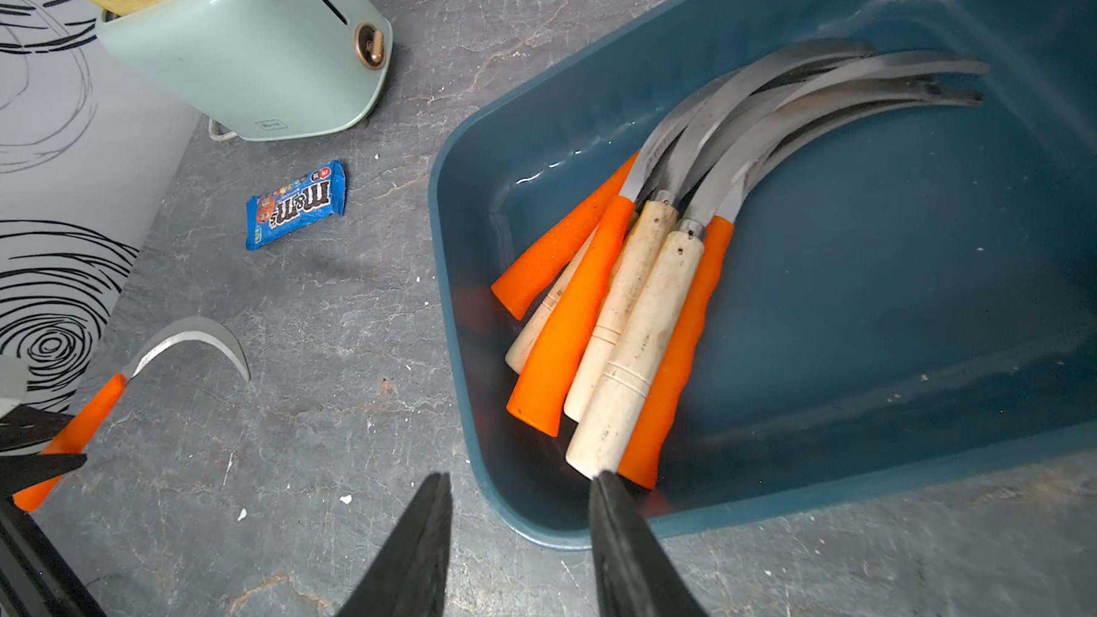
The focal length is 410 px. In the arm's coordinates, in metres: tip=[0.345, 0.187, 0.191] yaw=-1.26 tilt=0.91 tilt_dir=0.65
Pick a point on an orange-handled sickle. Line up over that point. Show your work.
Orange-handled sickle: pixel (536, 268)
Where the gripper would land: (615, 464)
Offset right in the image ≈ -0.054 m
Offset up in the image ≈ 0.113 m
Image right, in the arm's axes = (cos(yaw), sin(yaw)) = (cos(-1.26), sin(-1.26)) = (0.306, -0.952)
Image up, in the arm's axes = (-sin(yaw), cos(yaw)) = (0.952, 0.306)
Move = offset right × image right + offset up × image up = -0.054 × (0.306, -0.952) + 0.113 × (0.952, 0.306) = (0.091, 0.086) m
New position = tip + move = (0.345, 0.187) + (0.091, 0.086) = (0.436, 0.273) m
Length of the move = √(0.091² + 0.086²) = 0.125 m
Lined up before the move (within 0.02 m)? 0.125 ≥ 0.02, so no
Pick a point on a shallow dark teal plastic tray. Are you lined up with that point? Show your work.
Shallow dark teal plastic tray: pixel (906, 354)
Where the gripper would land: (615, 464)
Offset right in the image ≈ 0.140 m
Offset up in the image ≈ 0.049 m
Image right, in the arm's axes = (cos(yaw), sin(yaw)) = (cos(-1.26), sin(-1.26)) = (0.306, -0.952)
Image up, in the arm's axes = (-sin(yaw), cos(yaw)) = (0.952, 0.306)
Move = offset right × image right + offset up × image up = 0.140 × (0.306, -0.952) + 0.049 × (0.952, 0.306) = (0.089, -0.118) m
New position = tip + move = (0.345, 0.187) + (0.089, -0.118) = (0.434, 0.069) m
Length of the move = √(0.089² + (-0.118)²) = 0.148 m
Lined up (within 0.02 m)? 0.148 ≥ 0.02, so no
